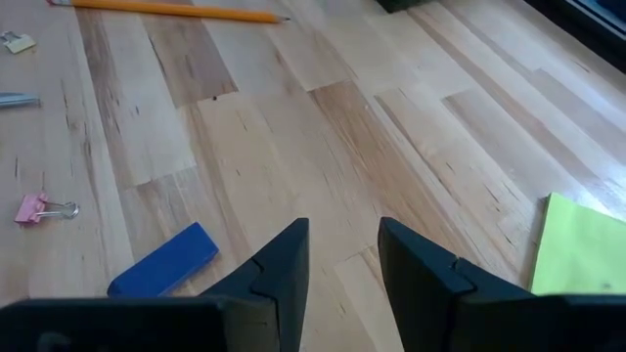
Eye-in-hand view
Along the direction of approach, how far does the small binder clip at pixel (31, 211) lie ahead of the tips (cm)? Format: JSON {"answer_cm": 4.8}
Estimate how far the small binder clip at pixel (31, 211) sits to the left or right of the gripper tips. Report lengths in cm. Format: JSON Count right as positive. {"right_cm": -15.7}
